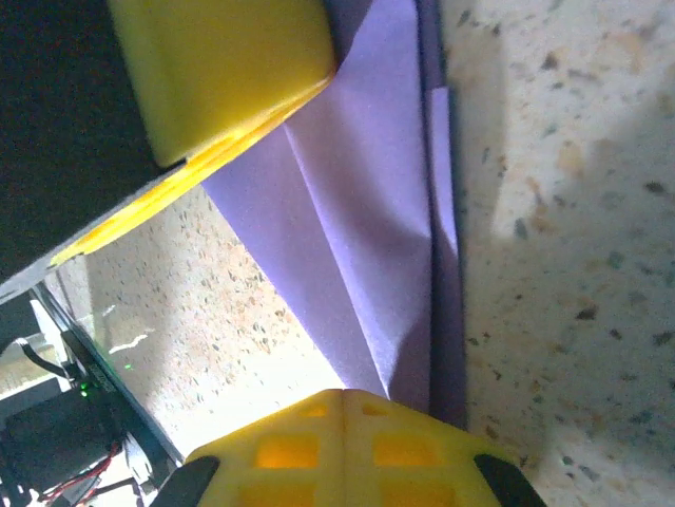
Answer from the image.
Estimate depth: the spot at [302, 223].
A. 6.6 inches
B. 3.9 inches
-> B
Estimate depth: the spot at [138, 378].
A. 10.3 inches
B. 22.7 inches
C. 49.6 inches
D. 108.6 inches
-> A
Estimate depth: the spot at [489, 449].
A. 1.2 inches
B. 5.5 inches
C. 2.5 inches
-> C
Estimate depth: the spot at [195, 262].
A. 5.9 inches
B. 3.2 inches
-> A
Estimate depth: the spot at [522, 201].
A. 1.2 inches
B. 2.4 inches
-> B
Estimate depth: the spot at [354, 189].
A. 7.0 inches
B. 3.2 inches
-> B
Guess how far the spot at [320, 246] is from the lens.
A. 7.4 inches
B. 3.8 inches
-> B
